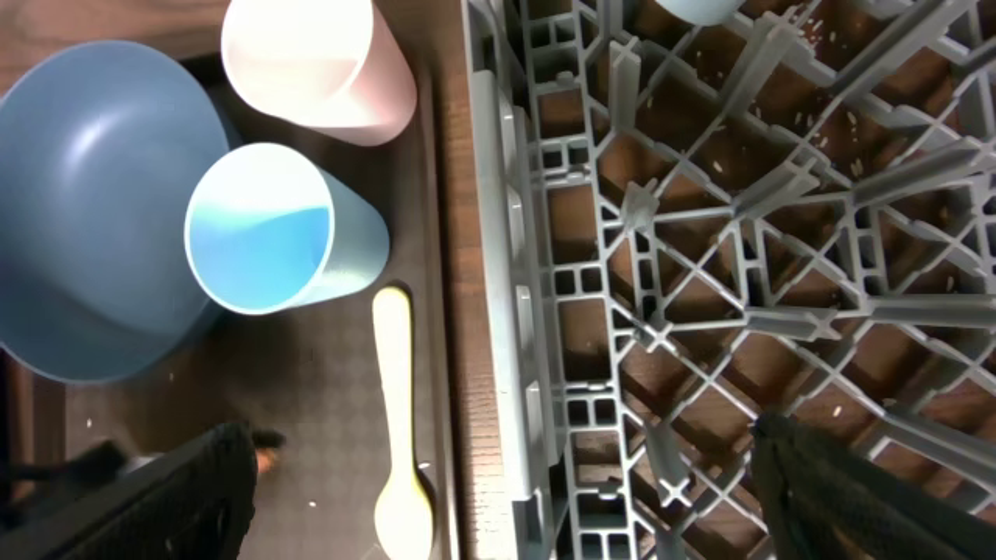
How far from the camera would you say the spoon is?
0.284 m

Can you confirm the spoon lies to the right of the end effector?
No

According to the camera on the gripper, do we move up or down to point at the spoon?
Down

